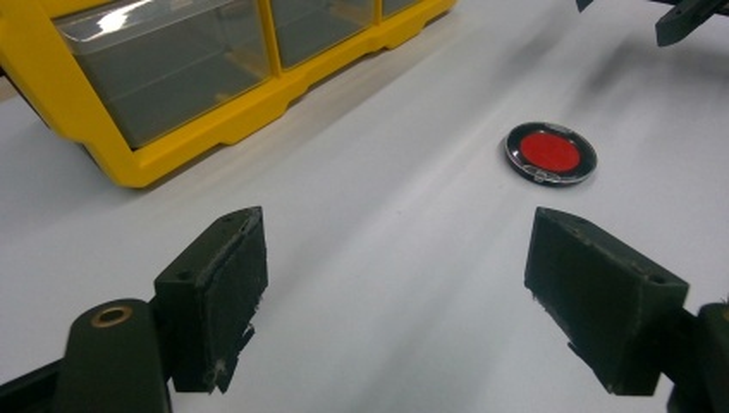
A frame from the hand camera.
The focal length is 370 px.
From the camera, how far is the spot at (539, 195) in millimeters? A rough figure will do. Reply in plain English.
Roughly 251 millimetres from the viewpoint.
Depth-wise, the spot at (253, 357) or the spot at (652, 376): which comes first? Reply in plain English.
The spot at (652, 376) sits closer.
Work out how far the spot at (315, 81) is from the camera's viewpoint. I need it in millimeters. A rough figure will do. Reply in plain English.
Approximately 332 millimetres.
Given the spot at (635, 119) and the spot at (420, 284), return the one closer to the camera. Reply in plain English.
It looks like the spot at (420, 284) is nearer.
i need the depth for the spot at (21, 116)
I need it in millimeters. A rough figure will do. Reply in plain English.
It's about 298 millimetres away.
